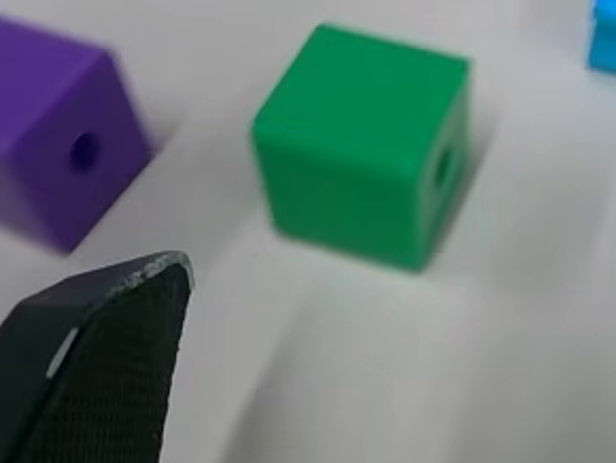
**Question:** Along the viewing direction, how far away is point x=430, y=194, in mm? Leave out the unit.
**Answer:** 134

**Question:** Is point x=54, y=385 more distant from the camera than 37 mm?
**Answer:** yes

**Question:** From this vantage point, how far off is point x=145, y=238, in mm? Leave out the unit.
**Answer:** 158

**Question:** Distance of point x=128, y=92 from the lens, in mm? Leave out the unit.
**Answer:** 154

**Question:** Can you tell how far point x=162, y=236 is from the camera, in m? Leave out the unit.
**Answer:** 0.157

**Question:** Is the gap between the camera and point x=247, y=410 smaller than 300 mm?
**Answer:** yes

